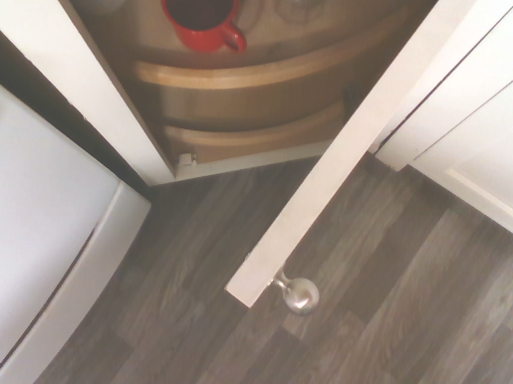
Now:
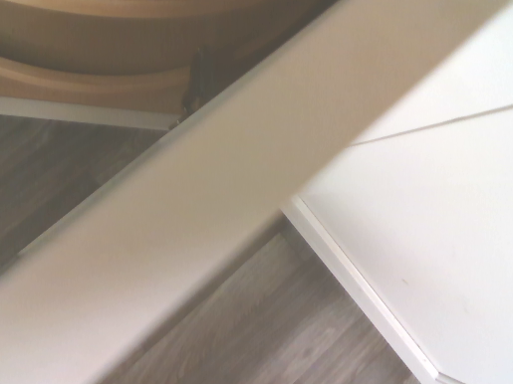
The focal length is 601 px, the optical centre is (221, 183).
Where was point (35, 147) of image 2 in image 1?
[245, 191]
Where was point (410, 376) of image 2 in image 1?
out of view
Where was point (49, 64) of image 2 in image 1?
[246, 127]
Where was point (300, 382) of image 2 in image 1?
[504, 325]
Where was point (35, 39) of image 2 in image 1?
[233, 114]
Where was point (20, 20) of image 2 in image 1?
[221, 105]
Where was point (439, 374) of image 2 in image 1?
out of view
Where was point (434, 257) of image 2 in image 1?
out of view
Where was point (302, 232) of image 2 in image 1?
[465, 199]
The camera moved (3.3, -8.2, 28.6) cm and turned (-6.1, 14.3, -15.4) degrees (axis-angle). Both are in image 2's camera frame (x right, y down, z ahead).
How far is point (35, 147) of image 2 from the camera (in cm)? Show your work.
In image 1: (245, 191)
Lens distortion: small
With the camera's turn undone = (245, 191) rotated by (6.1, -14.3, 15.4) degrees = (100, 113)
Disparity in x = 100 - 35 = 65 px
Pixels from centre = 100 - 221 = -121 px
Depth = (focal length × move right - pixels from centre × move ahead) / disparity = (601 × 3.3 - (-121) × 28.6) / 65 = (1983.3 - (-3460.6)) / 65 = 5443.9 / 65 = 83.8 cm
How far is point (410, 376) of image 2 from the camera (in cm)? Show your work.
In image 1: out of view, so can't triangulate
Depth ≈ 97.3 cm
